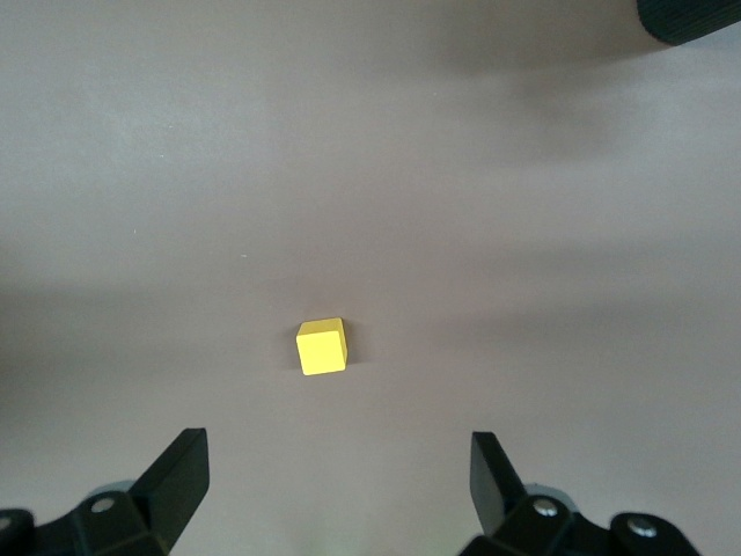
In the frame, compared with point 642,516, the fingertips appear higher.
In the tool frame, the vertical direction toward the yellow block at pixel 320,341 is down.
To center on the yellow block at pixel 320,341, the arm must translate left.
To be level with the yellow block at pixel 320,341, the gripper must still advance 13.0 inches.
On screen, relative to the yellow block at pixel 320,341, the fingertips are lower.
